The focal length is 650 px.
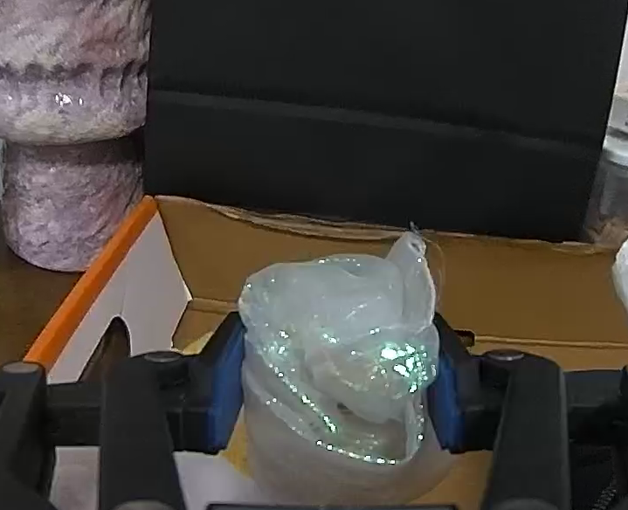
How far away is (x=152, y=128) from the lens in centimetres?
35.2

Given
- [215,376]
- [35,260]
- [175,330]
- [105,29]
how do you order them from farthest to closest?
[35,260] → [175,330] → [105,29] → [215,376]

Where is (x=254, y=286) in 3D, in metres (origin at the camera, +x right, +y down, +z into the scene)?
(-0.013, 0.007, 0.144)

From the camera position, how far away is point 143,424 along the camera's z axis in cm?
8.4

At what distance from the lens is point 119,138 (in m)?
0.383

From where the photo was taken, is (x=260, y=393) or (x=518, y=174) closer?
(x=260, y=393)

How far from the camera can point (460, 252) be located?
13.95 inches

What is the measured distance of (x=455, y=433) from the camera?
0.346 feet

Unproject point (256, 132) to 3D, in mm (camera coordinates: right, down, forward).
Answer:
(-32, -66, 349)

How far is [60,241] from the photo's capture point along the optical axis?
0.397m

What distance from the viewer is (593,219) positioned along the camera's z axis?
36.9 cm

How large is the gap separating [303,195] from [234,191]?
1.54 inches

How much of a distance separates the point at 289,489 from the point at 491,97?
0.257 m

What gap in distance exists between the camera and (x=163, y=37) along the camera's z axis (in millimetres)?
332

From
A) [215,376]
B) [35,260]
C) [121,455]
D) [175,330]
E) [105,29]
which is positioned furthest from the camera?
[35,260]

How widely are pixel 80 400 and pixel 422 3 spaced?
27.5 cm

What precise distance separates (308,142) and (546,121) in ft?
0.426

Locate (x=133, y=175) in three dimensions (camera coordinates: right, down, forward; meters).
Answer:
(-0.115, -0.049, 0.400)

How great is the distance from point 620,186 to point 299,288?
28.4 cm

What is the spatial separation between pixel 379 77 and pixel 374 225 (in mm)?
82

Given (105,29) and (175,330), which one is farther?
(175,330)

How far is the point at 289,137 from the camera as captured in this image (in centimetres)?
34.9

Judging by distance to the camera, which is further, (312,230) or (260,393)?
(312,230)
